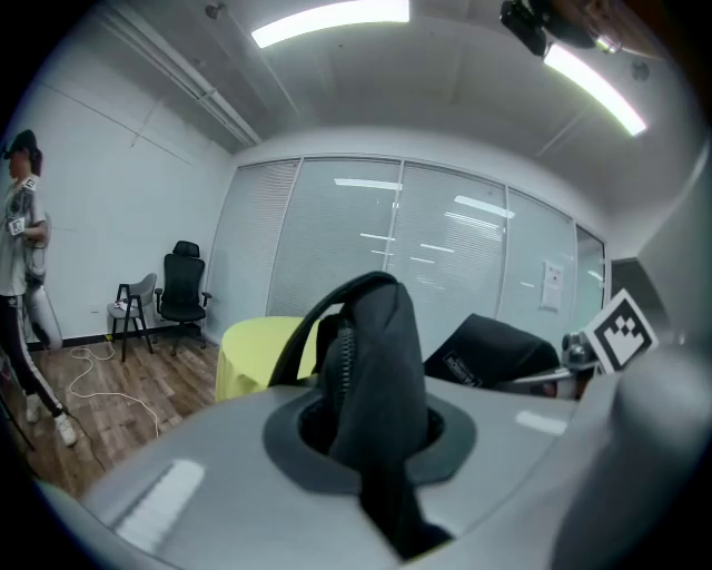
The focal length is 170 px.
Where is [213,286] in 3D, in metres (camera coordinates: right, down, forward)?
(-1.847, 0.028, 1.757)

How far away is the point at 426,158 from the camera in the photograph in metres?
1.393

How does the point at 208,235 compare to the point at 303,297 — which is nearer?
the point at 303,297

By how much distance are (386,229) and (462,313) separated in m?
0.990

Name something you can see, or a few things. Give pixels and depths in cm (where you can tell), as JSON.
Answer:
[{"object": "yellow-clothed table", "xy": [251, 351], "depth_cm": 62.5}, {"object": "black backpack strap", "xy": [373, 346]}, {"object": "office chair", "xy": [184, 292]}]

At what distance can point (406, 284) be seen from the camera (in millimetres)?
1392

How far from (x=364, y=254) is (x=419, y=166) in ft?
3.513

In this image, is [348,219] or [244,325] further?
[348,219]

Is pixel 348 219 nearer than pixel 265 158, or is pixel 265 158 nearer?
pixel 348 219

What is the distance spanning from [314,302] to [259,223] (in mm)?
1103

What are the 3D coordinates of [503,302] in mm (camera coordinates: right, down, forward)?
(1329, 162, 1247)

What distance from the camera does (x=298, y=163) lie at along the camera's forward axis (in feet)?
5.314

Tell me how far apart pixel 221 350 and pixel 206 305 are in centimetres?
187.6

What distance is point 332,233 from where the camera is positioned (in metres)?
1.521

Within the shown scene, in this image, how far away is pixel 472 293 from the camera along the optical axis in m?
1.302

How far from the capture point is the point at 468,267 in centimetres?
131.5

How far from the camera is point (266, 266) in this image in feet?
5.296

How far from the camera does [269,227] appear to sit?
1.630 meters
